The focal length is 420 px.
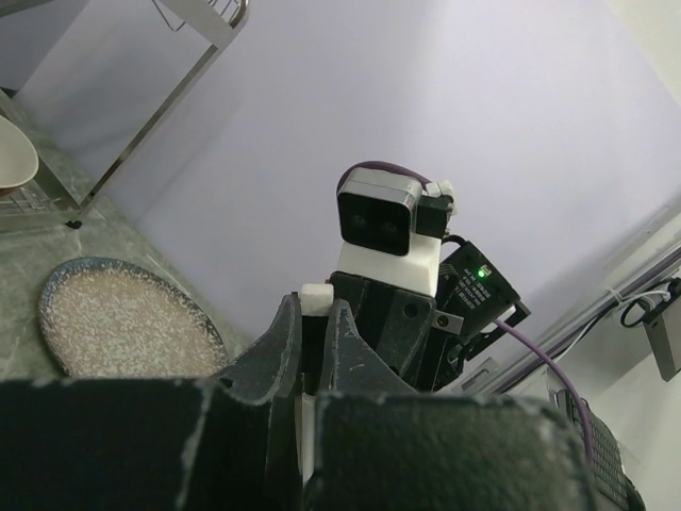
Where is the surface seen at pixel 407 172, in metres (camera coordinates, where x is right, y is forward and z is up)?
(0.037, 0.230, 0.047)

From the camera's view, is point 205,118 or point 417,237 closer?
point 417,237

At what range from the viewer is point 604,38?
0.672m

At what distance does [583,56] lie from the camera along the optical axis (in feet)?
2.231

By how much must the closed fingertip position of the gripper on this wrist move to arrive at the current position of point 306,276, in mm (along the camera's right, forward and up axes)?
(-55, 643, -16)

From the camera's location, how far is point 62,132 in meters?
0.778

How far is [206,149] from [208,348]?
36.2 centimetres

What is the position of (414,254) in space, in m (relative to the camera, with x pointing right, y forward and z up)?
(0.042, 0.233, 0.002)

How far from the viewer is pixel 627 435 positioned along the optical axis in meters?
0.880

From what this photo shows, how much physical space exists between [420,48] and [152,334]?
2.027 ft

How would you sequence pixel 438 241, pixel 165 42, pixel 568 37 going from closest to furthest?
1. pixel 438 241
2. pixel 568 37
3. pixel 165 42

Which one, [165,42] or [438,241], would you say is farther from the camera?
[165,42]

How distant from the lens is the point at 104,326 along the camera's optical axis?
0.510m

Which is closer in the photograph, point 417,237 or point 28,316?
point 417,237

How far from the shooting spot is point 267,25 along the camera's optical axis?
711mm

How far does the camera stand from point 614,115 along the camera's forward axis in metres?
0.694

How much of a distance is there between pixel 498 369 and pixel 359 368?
0.786 m

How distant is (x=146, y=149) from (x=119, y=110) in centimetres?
8.4

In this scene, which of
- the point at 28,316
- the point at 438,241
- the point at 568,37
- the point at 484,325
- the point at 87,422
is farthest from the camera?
the point at 568,37

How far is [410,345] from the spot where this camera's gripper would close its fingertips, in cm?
7.2

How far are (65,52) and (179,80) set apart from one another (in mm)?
219

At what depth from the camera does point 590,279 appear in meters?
0.751

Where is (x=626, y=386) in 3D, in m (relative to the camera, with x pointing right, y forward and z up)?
(0.601, 0.862, -0.269)

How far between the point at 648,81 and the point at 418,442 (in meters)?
0.877

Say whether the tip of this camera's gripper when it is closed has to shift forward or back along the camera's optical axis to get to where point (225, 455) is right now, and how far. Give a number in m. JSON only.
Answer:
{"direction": "back", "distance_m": 0.103}

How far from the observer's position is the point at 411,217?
0.214 meters

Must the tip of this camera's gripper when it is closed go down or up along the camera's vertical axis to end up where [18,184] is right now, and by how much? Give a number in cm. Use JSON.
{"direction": "up", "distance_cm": 9.9}
